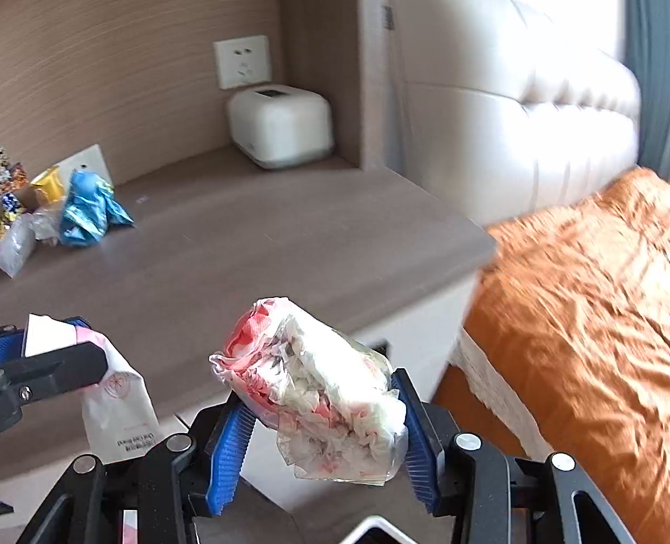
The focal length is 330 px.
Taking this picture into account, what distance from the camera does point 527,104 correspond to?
0.579 metres

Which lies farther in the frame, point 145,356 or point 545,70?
point 545,70

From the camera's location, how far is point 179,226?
1.105ft

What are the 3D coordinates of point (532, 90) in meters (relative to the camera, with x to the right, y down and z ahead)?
(0.435, -0.411, 0.558)

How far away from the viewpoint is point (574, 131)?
695 millimetres

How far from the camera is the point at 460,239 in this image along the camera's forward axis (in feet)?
0.999

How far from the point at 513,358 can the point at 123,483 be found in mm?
619

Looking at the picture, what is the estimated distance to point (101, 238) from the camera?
335 millimetres

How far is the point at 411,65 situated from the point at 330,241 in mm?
413

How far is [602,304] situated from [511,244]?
0.273 metres

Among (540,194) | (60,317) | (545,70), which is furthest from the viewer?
(540,194)

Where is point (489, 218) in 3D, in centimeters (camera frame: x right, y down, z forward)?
(32.5, -11.8, 64.2)

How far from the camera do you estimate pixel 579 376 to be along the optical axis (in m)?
0.458

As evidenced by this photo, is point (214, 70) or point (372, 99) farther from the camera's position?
point (214, 70)

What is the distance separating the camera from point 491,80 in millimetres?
493

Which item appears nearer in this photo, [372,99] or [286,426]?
[286,426]

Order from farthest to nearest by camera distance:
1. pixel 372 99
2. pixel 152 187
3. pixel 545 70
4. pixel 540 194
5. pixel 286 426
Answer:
pixel 540 194 → pixel 545 70 → pixel 152 187 → pixel 372 99 → pixel 286 426

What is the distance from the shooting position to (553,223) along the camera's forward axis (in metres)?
0.717

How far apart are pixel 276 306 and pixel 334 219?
24.0cm

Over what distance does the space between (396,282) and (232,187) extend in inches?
9.93

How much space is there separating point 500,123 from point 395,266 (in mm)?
475

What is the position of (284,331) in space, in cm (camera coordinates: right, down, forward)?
(-1.4, 1.7, 9.3)

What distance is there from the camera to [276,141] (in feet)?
1.294
